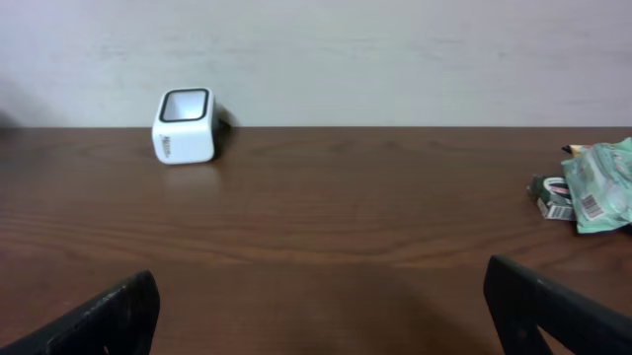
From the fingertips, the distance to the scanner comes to 43.1cm.
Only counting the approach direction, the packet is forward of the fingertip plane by 23.4cm.
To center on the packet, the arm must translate right.
